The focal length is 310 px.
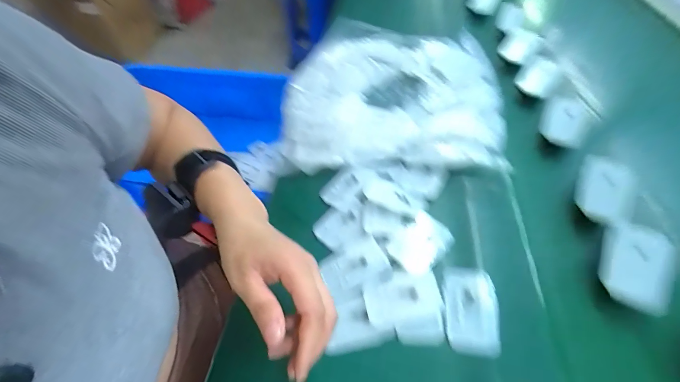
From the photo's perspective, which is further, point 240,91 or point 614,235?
point 240,91

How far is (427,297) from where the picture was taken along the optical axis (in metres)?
0.297

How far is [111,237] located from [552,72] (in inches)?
21.69

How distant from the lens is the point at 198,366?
369mm

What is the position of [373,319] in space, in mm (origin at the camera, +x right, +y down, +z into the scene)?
(32, 119, 292)

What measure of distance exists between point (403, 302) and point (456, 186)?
0.570ft

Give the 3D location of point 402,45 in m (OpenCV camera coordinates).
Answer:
(0.110, -0.253, 0.548)

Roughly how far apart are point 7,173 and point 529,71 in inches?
22.91

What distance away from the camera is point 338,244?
35.0 centimetres

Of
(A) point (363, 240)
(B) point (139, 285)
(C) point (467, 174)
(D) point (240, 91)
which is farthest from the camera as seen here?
(D) point (240, 91)

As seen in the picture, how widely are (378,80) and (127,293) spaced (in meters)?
0.456

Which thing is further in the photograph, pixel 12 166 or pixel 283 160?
pixel 283 160

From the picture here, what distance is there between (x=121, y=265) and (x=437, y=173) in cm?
33.8

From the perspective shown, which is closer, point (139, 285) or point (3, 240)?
point (3, 240)

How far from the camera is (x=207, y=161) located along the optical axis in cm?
30.3

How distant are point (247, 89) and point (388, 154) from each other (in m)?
0.543

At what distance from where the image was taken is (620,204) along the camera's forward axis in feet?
1.013

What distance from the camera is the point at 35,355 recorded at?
0.165m

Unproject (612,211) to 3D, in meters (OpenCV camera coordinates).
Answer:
(0.273, 0.020, 0.315)

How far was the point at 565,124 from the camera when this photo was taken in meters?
0.409

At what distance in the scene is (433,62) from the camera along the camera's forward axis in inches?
21.15

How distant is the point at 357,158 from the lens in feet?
1.366

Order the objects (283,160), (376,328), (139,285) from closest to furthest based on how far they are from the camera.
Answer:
(139,285), (376,328), (283,160)
